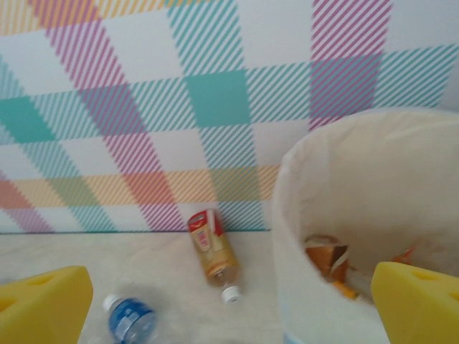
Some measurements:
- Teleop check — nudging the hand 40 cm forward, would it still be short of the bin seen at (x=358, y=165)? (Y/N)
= N
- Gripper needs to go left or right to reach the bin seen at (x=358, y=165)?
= right
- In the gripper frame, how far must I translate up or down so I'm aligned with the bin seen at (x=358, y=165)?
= down by 6.8 cm
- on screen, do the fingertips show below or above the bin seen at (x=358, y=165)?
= below
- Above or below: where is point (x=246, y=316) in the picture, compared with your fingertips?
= below
